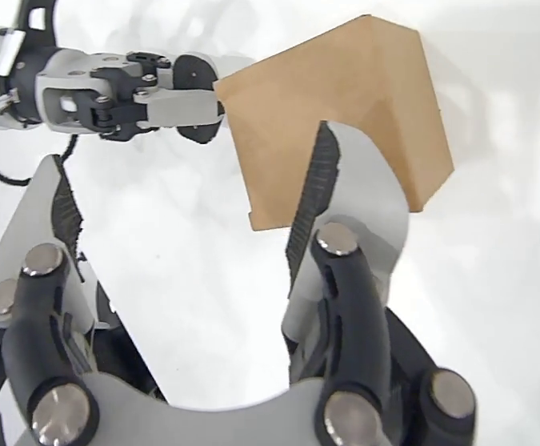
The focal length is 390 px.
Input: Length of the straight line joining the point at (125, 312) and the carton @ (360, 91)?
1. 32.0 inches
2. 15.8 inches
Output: 2
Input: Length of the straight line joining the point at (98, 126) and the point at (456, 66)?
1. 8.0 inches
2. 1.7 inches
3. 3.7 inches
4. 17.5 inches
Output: 1
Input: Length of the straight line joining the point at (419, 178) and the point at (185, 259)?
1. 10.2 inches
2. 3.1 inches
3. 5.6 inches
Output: 1
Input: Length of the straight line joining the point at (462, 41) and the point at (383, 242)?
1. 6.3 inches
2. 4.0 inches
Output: 1
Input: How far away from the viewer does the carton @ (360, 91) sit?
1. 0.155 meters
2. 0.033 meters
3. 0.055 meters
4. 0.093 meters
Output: 1
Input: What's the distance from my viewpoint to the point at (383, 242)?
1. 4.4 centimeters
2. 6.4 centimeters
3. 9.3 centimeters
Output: 3
